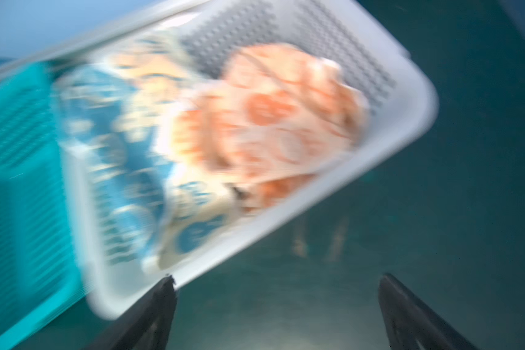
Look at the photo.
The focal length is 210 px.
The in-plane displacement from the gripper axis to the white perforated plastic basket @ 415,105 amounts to 12.5 centimetres right and 5.7 centimetres up.
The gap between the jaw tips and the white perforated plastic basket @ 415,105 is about 18.1 centimetres.
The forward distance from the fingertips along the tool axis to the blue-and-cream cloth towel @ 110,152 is 16.3 centimetres.
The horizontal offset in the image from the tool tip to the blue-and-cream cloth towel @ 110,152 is 18.3 centimetres left.
